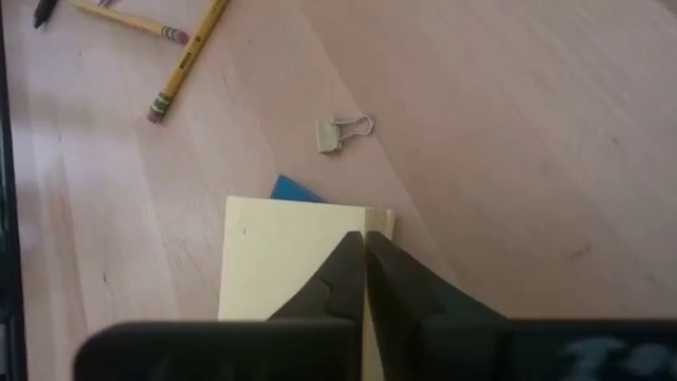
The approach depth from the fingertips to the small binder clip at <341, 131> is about 5 cm.
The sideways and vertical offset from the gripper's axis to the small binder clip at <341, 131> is 1 cm left and 3 cm up.
